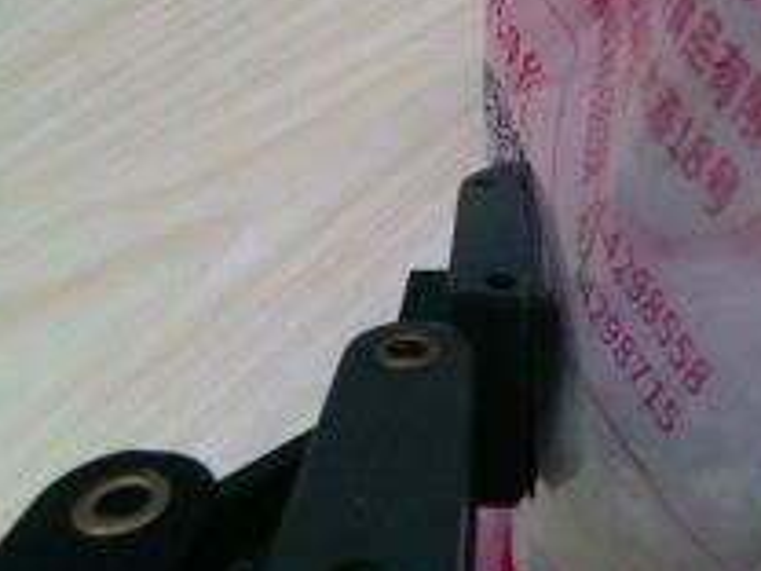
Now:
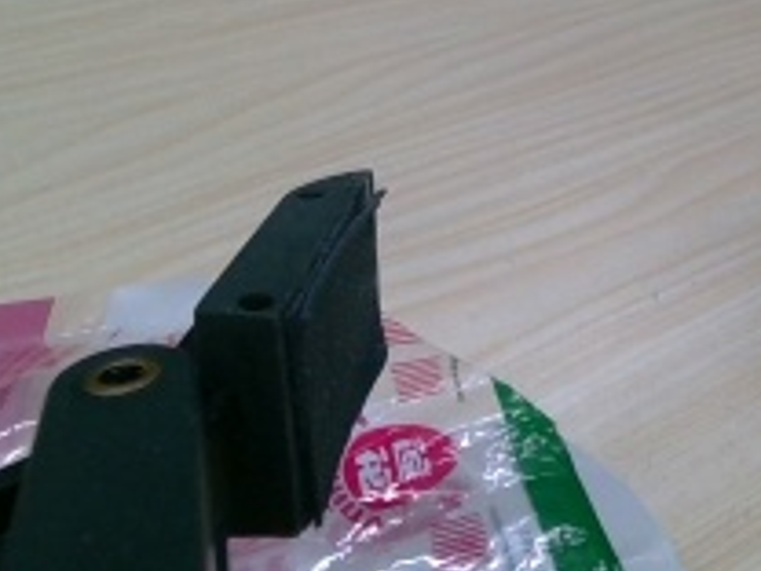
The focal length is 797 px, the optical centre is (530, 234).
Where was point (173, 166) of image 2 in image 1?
out of view
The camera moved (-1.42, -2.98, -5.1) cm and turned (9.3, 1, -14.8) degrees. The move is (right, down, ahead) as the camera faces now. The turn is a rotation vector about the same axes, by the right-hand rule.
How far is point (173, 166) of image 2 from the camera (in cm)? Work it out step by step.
In image 1: out of view, so can't triangulate
Depth ≈ 26.3 cm
